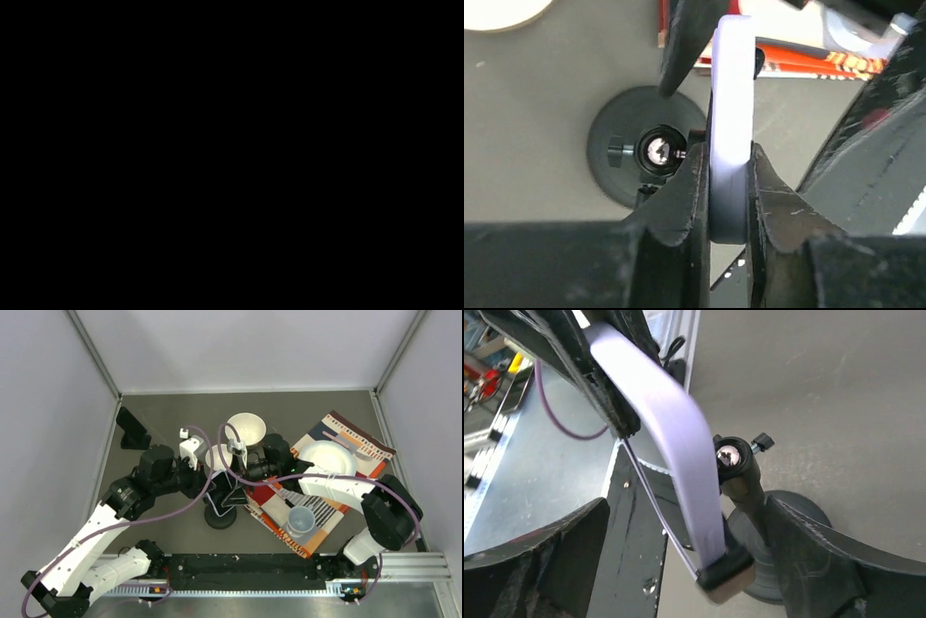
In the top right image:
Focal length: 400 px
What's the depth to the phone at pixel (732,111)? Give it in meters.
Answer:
0.12 m
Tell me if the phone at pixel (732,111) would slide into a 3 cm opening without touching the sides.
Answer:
yes
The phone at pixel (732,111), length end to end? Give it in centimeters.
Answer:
7 cm
